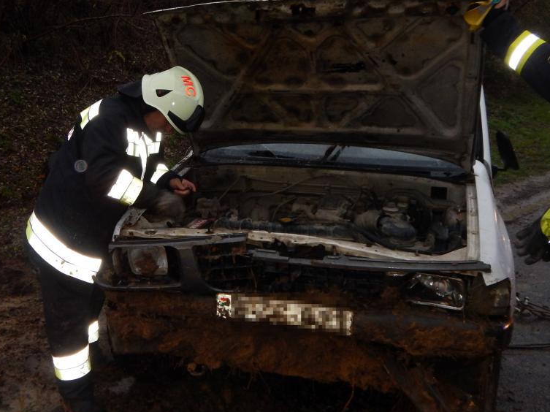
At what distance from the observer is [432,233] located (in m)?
3.08

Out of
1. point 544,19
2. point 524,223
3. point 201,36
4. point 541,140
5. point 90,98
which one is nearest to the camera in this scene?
point 201,36

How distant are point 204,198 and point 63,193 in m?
1.04

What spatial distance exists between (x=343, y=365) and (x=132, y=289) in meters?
1.10

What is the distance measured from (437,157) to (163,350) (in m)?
2.16

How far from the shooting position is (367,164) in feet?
12.1

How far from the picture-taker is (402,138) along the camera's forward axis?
12.1 ft

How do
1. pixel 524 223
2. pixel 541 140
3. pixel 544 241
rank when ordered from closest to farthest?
pixel 544 241 → pixel 524 223 → pixel 541 140

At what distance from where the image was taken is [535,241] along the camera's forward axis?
2.48 meters

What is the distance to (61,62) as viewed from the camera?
777 centimetres

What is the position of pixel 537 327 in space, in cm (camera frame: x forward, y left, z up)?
(416, -200, -93)

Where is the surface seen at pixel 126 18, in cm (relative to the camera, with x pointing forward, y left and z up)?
(848, 234, 296)

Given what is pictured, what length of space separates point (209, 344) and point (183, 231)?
1.92 ft

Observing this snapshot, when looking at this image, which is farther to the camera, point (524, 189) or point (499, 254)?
point (524, 189)

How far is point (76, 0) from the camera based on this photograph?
7.75 meters

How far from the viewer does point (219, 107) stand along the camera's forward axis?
150 inches

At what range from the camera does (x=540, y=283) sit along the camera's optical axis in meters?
4.94

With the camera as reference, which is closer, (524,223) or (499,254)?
(499,254)

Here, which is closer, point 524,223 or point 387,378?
point 387,378

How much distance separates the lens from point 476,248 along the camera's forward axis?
256 centimetres

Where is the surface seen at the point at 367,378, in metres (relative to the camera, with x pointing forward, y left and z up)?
(2.58, -0.44, -0.83)

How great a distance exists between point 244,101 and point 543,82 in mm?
1947

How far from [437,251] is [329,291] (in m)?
0.63
